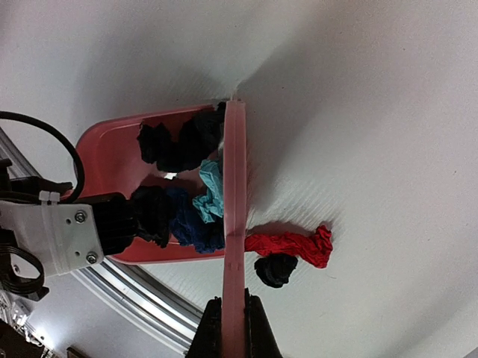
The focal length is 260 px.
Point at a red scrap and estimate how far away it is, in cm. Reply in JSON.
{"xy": [314, 247], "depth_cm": 22.4}
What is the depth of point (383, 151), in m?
0.190
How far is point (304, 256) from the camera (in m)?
0.225
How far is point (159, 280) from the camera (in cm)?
28.6
